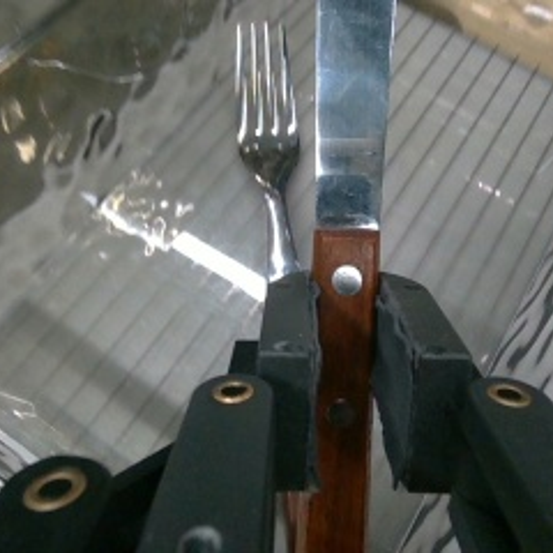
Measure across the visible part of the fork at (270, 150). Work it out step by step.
True span ≈ 2.3 cm
Edges: (240, 152), (298, 150)
Apparent span = sqrt((298 - 240)^2 + (152 - 150)^2) = 58 px
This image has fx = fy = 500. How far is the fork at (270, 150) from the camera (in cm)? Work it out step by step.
Distance = focal length * true span / apparent span = 500 * 2.3 / 58 = 19.8 cm
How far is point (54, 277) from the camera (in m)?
0.17
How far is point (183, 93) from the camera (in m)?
0.19
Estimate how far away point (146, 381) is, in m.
0.17
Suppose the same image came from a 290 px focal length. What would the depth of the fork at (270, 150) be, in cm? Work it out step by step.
Distance = focal length * true span / apparent span = 290 * 2.3 / 58 = 11.5 cm
